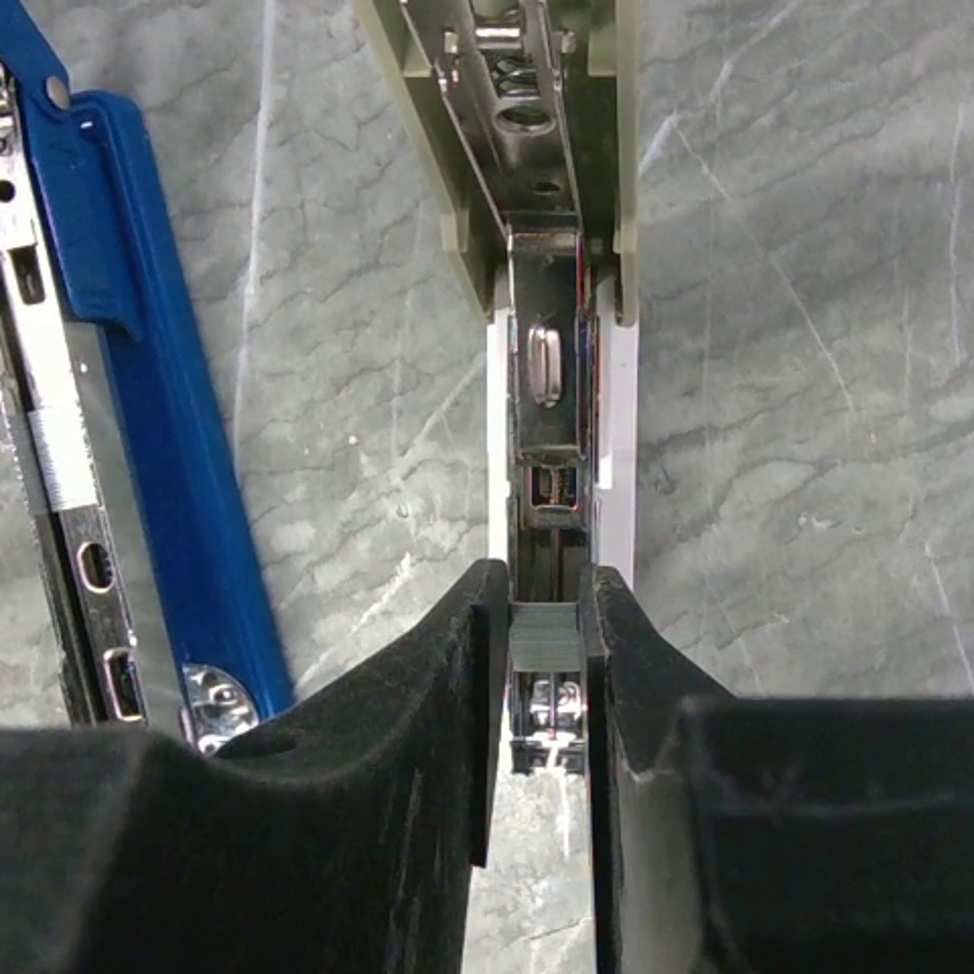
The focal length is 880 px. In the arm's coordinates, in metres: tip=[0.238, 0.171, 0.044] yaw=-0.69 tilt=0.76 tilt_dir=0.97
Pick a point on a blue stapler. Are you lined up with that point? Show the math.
Blue stapler: at (41, 151)
Where the gripper would land if lowered straight down: (546, 592)
Gap right in the picture ≈ -0.093 m
Gap up in the picture ≈ 0.076 m
Picture right, in the arm's axes = (cos(yaw), sin(yaw)) = (cos(-0.69), sin(-0.69)) = (0.771, -0.637)
Picture up, in the arm's axes = (-sin(yaw), cos(yaw)) = (0.637, 0.771)
Move = gap right × picture right + gap up × picture up = -0.093 × (0.771, -0.637) + 0.076 × (0.637, 0.771) = (-0.023, 0.118) m
New position = tip + move = (0.238, 0.171) + (-0.023, 0.118) = (0.215, 0.289) m
Distance to move = √((-0.023)² + 0.118²) = 0.120 m
Lined up (within 0.02 m)? 0.120 ≥ 0.02, so no
